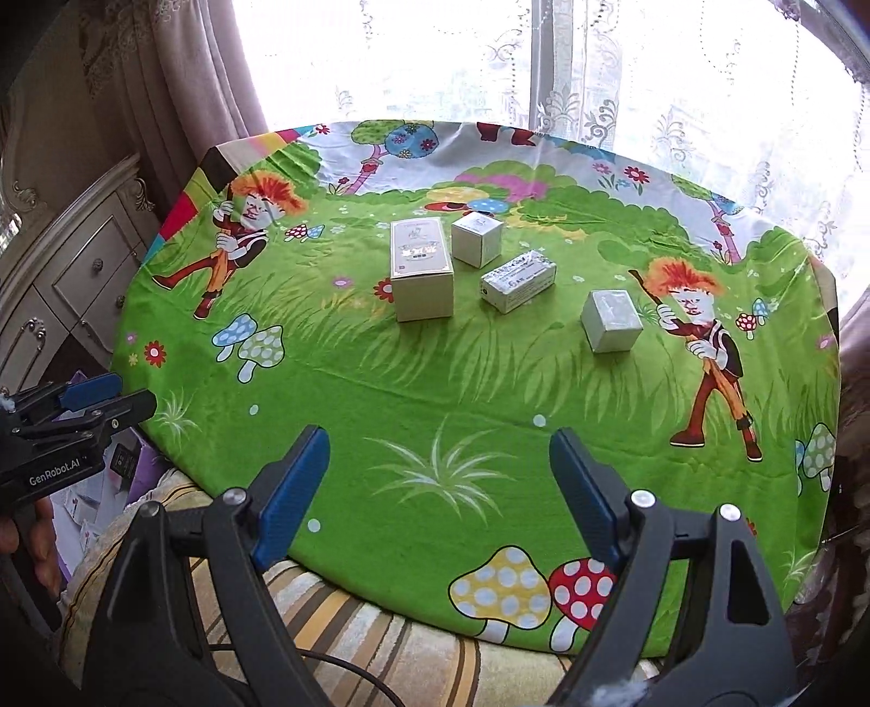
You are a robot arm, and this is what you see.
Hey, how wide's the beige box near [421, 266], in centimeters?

Around 5.1 centimeters, I'd say.

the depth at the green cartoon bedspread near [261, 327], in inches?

12.1 inches or so.

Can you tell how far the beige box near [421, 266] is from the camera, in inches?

10.6 inches.

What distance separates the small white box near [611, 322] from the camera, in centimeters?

Approximately 24.7 centimeters.

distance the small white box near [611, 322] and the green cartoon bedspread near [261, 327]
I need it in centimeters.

About 32.8 centimeters.

